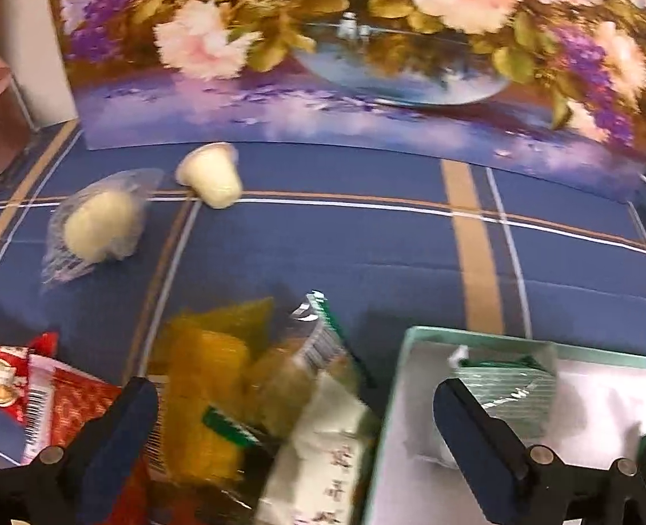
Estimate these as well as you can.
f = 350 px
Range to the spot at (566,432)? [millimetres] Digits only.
158
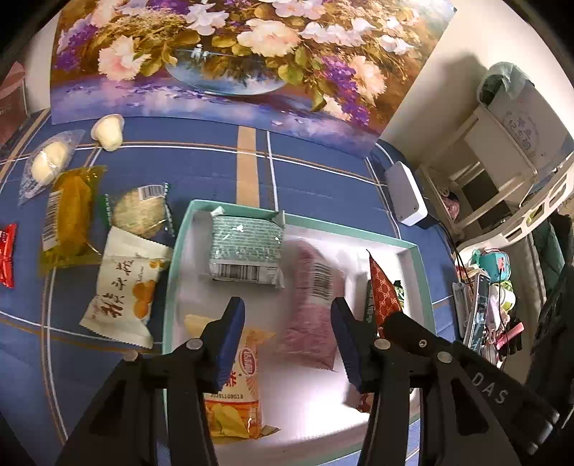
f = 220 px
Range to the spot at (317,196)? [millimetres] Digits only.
280
